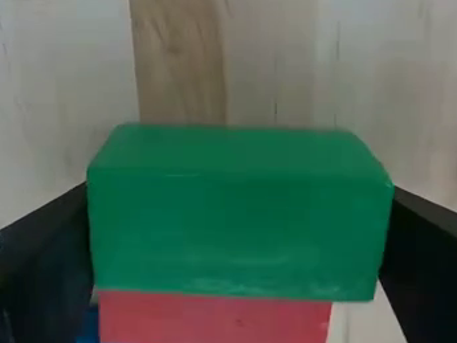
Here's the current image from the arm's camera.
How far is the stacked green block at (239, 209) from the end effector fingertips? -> I'd put it at 0.024 m.
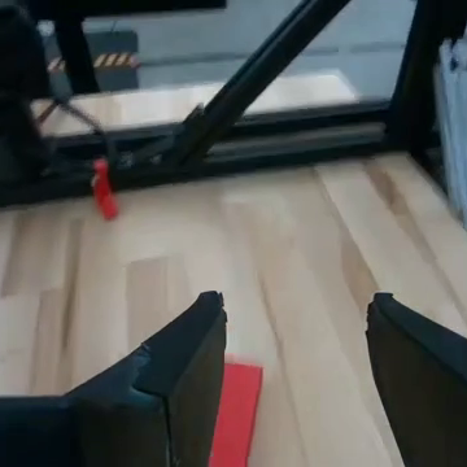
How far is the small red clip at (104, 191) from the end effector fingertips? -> I'd put it at 0.278 m.
